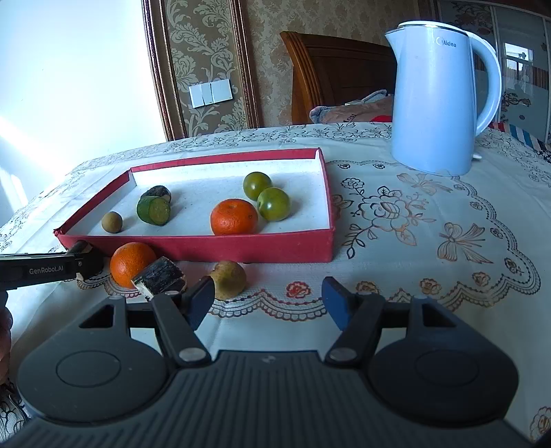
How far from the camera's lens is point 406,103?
32.1cm

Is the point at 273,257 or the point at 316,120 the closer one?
the point at 273,257

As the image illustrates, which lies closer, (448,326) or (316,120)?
(448,326)

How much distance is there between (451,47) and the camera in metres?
0.224

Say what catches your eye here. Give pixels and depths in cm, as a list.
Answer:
- table [430,241]: 20.7 cm
- orange [129,264]: 18.5 cm
- brownish fruit [227,279]: 17.6 cm
- mandarin [234,217]: 22.7 cm

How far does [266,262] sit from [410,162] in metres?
0.285

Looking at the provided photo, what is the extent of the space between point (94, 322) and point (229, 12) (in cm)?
115.5

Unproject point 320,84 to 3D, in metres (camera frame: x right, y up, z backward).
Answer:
(0.255, 0.649, -1.109)

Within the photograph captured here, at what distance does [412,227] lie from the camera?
0.747 ft

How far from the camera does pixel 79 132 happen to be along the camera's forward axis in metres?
0.724

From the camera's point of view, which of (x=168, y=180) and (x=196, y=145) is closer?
(x=168, y=180)

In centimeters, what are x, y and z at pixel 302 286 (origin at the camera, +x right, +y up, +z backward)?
(2.7, -5.1, -19.0)

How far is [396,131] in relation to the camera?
0.360m

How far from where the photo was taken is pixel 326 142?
46.6 centimetres

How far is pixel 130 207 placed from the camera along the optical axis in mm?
338

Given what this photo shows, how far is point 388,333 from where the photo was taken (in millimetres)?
136

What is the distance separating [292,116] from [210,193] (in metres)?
1.030

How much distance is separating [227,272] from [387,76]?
1849 mm
